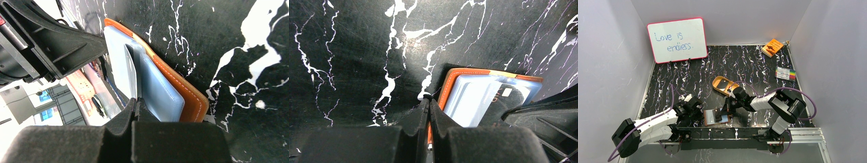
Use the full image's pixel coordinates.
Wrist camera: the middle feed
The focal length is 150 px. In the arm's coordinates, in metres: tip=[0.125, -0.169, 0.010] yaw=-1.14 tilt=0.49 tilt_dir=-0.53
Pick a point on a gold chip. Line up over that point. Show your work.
Gold chip: at (506, 91)
Spot straight below the gripper: (428, 100)
Offset right in the picture ≈ 0.094 m
Offset up in the picture ≈ -0.008 m (measured parallel to the ground, though from here the point appears above the landing spot)
Picture right, in the arm's axes = (cos(yaw), sin(yaw)) = (cos(-1.14), sin(-1.14)) = (0.418, -0.909)
Picture up, in the arm's axes = (-sin(yaw), cos(yaw)) = (0.909, 0.418)
Move = offset right × picture right + offset up × picture up = 0.094 × (0.418, -0.909) + (-0.008) × (0.909, 0.418) = (0.032, -0.089) m
Target = tip + move = (0.125, -0.169) + (0.032, -0.089) = (0.157, -0.258) m
Distance to move = √(0.032² + (-0.089)²) = 0.095 m
Already lined up (within 0.02 m)? 0.095 ≥ 0.02, so no
